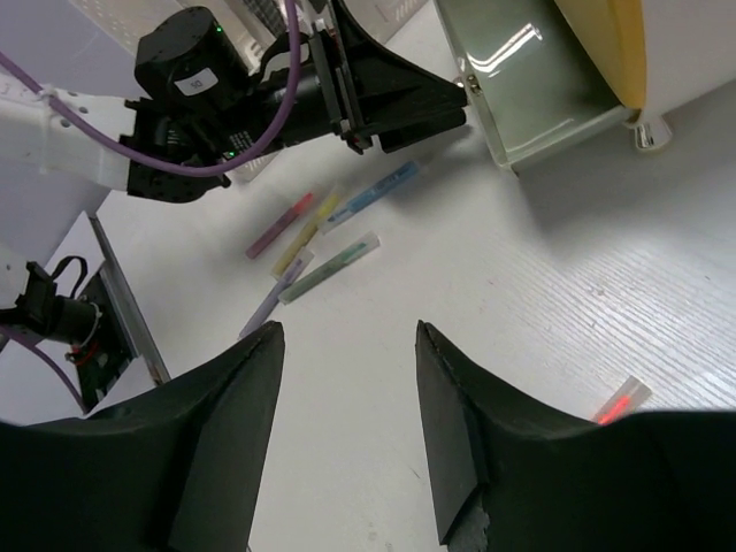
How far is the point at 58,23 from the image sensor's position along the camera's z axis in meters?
0.683

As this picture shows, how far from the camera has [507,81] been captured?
14.02 inches

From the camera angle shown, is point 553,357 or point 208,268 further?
point 208,268

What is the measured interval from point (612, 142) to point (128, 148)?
0.362m

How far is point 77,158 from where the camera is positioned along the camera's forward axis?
0.356m

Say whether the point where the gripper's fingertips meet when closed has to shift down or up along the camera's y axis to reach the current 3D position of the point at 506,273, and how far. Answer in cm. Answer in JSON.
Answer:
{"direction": "up", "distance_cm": 2.4}

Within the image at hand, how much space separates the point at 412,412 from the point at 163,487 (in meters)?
0.290

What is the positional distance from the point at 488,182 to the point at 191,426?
33.9 cm

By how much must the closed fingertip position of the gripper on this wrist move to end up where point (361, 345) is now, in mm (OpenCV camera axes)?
(1, 37, 236)

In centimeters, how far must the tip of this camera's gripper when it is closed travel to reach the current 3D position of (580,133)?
18.5

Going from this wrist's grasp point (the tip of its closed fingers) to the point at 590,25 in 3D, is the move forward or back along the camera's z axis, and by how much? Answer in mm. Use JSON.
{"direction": "forward", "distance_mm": 66}

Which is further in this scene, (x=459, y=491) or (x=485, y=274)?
(x=485, y=274)

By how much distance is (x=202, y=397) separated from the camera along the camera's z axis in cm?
8.5

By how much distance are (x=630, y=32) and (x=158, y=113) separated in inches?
12.65

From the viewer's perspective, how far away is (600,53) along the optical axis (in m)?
0.221

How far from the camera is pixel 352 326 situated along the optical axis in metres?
0.398

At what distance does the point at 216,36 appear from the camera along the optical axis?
0.306 meters

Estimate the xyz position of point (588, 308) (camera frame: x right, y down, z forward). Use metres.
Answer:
(0.145, 0.017, 0.295)

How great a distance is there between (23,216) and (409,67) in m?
0.793

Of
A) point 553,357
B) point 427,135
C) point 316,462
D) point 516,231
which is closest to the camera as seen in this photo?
point 553,357

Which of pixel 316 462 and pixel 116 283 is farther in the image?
pixel 116 283

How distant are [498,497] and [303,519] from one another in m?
0.345

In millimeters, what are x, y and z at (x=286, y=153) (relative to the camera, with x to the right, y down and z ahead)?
(-98, -156, 541)

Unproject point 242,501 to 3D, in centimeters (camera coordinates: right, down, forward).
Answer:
(-3.0, 5.2, 10.5)

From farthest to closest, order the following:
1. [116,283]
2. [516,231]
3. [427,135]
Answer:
[116,283]
[427,135]
[516,231]

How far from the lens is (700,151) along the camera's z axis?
0.288 m

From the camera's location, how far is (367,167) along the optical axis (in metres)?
0.455
